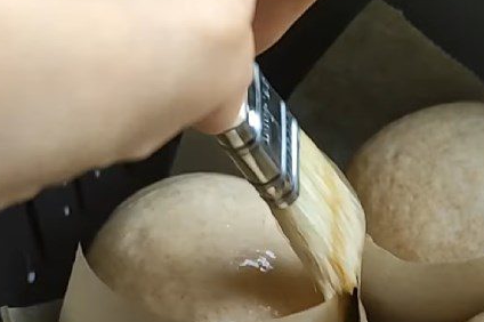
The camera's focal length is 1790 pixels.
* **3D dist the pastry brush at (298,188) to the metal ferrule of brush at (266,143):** 24 millimetres
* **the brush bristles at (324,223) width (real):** 20 millimetres
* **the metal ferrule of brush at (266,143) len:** 33 millimetres
